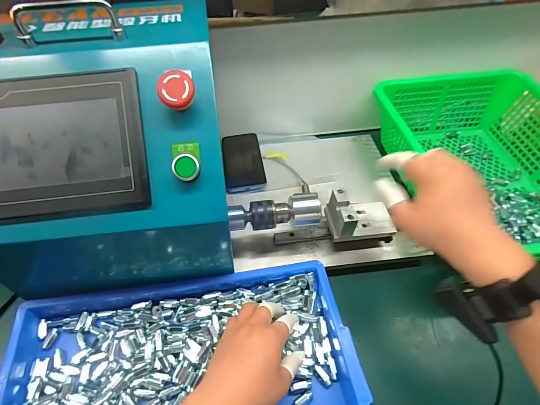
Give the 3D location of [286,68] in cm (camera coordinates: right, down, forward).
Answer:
(3.0, -26.5, 67.8)

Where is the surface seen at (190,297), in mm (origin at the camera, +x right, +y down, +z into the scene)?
(-117, 139, 447)

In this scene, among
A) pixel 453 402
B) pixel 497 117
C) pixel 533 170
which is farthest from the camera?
pixel 497 117

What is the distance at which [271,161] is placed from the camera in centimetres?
61.9

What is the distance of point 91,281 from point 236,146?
13.89 inches

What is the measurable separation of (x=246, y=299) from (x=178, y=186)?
193mm

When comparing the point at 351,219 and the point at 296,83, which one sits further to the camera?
the point at 296,83

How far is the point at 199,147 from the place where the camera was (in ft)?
1.19

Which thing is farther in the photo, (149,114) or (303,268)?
(303,268)

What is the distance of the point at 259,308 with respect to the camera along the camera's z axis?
1.254ft

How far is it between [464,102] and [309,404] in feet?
2.15

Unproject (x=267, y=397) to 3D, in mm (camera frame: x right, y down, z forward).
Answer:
(-3, 193, 302)

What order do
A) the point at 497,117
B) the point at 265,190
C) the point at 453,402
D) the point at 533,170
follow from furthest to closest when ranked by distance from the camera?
the point at 497,117
the point at 533,170
the point at 265,190
the point at 453,402

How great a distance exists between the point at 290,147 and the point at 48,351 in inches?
20.42

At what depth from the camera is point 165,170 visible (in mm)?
355

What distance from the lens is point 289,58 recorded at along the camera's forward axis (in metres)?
0.67

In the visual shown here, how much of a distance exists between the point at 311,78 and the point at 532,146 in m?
0.43

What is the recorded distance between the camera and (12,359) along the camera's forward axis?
36.4 cm

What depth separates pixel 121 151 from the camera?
0.34m

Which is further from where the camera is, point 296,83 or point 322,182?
point 296,83

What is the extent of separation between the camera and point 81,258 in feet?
1.56

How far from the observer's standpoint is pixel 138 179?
345mm

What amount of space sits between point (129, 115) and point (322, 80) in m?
0.46
